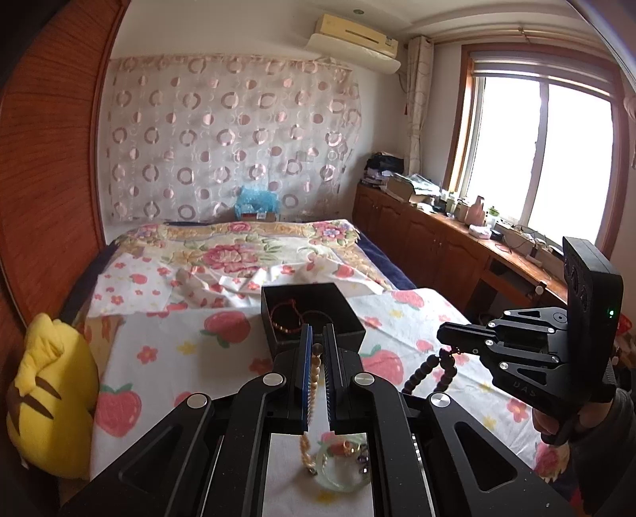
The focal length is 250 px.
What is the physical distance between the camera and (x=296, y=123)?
1.815 m

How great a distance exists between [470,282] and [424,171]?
1227 millimetres

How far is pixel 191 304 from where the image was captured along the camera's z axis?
75.4cm

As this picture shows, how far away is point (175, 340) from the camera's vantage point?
319 mm

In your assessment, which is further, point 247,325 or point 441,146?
point 441,146

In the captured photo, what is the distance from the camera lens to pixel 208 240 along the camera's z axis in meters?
1.225

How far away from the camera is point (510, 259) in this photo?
3.407 feet

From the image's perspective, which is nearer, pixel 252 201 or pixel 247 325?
pixel 247 325

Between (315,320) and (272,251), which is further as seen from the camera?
(272,251)

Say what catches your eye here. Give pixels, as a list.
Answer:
- dark wooden bead bracelet [431,372]

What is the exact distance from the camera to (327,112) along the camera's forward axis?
6.015 ft

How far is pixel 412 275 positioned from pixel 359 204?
942 mm

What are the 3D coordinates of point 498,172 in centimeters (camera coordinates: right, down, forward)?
(143.0, -77.8, 142.3)

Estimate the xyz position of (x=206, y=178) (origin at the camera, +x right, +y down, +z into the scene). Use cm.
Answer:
(-92.4, -76.6, 178.4)

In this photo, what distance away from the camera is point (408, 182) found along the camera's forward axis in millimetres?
1702

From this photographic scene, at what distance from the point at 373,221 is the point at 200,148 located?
1.640 meters

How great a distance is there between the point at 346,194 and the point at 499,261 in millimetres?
1599

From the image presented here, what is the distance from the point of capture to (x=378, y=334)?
40.6 cm
